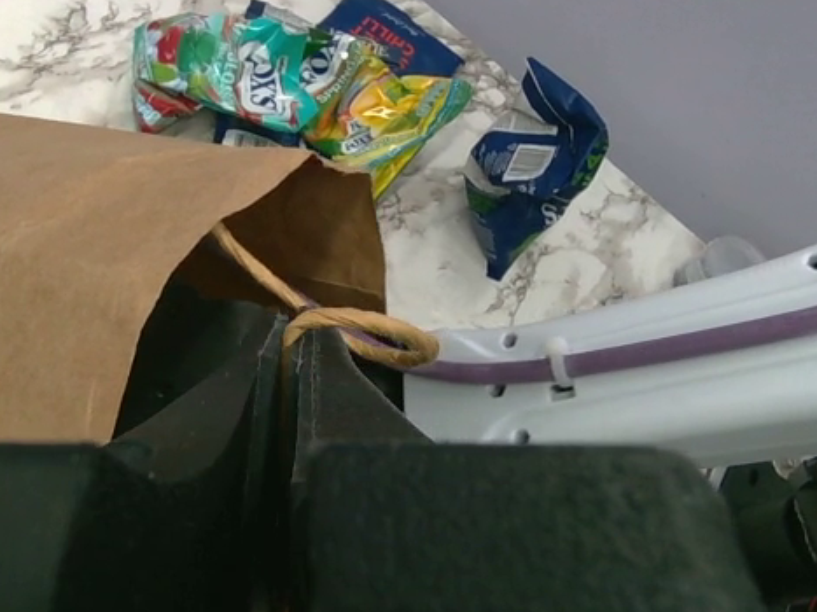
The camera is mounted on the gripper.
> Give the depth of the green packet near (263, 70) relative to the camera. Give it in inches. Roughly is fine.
~21 in
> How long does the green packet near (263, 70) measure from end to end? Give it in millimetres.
~163 mm
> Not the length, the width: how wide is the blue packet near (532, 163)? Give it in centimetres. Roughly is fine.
~8 cm
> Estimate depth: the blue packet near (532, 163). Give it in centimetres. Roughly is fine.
~49 cm
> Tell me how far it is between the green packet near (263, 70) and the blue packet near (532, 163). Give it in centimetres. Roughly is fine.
~21 cm
